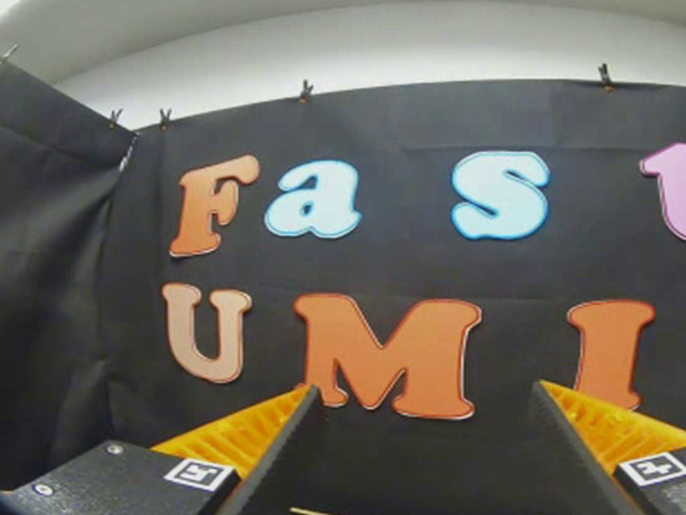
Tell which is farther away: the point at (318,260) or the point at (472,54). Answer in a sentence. The point at (472,54) is further.
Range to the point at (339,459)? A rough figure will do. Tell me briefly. Looks like 31 inches.
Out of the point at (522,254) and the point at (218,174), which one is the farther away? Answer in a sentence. The point at (218,174) sits farther back.
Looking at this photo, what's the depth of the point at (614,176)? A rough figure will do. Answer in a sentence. I'd estimate 29 inches.
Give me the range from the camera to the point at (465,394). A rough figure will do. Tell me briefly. 29 inches, roughly.
